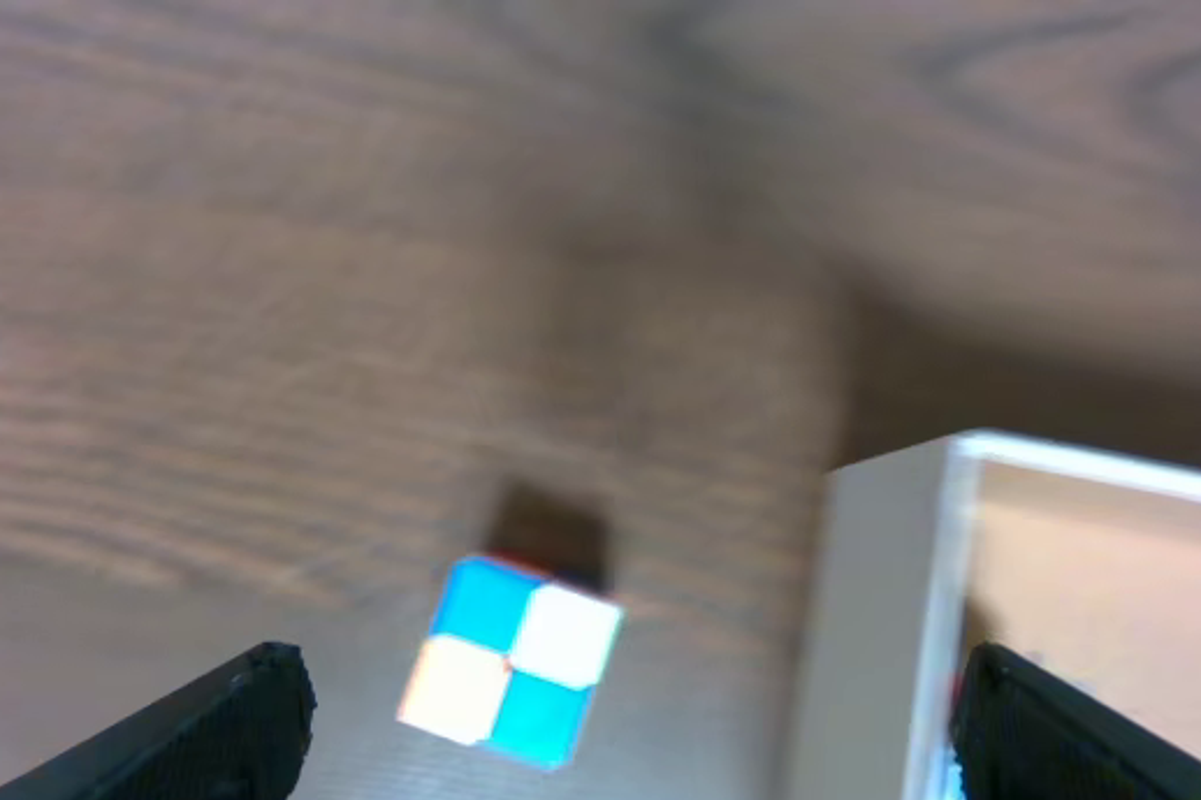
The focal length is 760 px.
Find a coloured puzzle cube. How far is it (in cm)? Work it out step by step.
Location: (508, 671)
Edge pixels: (481, 745), (542, 578)
Span in the image = √((542 − 481)² + (745 − 578)²) = 178 px
Real span ≈ 5.2 cm
Depth = focal length × real span ÷ span in the image = 760 × 5.2 ÷ 178 = 22.2 cm
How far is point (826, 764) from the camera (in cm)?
23.5
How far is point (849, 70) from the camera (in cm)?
31.7
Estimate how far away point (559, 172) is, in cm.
30.4
